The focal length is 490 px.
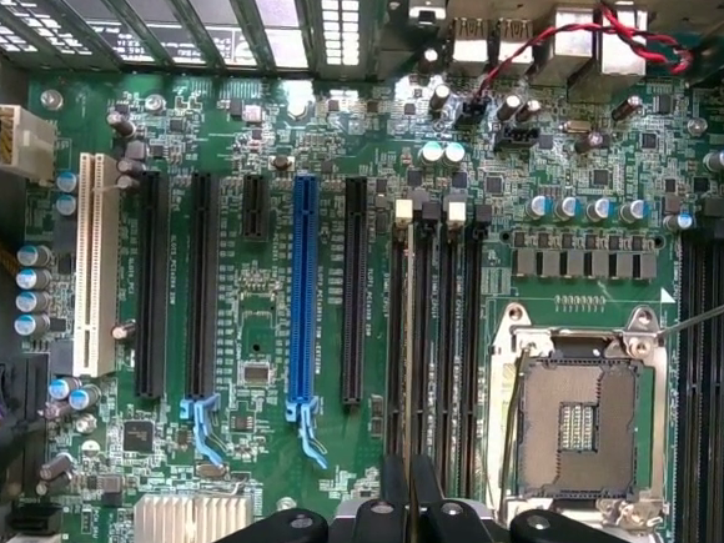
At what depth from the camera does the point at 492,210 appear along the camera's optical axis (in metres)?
0.19

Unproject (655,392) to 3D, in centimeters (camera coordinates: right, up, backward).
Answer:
(12.6, -5.2, -20.5)

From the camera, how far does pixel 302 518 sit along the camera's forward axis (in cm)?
9.9

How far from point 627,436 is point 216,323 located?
18.0cm

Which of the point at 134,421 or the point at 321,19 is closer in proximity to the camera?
the point at 321,19

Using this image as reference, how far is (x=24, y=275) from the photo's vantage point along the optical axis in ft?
0.64

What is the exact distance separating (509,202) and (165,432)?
0.568ft

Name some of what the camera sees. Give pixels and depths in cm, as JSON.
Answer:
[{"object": "open processor socket", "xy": [583, 418], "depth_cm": 20.4}, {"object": "ram", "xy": [408, 355], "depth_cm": 19.9}]

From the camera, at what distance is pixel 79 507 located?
0.652 ft

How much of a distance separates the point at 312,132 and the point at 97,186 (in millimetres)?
87

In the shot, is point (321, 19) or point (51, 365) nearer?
point (321, 19)

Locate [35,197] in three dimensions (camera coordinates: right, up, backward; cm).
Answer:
(-13.4, 3.0, -20.3)

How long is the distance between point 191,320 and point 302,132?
0.295ft

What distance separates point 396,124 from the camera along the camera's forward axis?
20.9 centimetres

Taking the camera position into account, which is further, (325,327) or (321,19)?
(325,327)

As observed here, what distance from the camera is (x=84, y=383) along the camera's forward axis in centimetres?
20.0

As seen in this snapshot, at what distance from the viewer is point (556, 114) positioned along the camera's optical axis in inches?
8.27

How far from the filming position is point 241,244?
206 millimetres
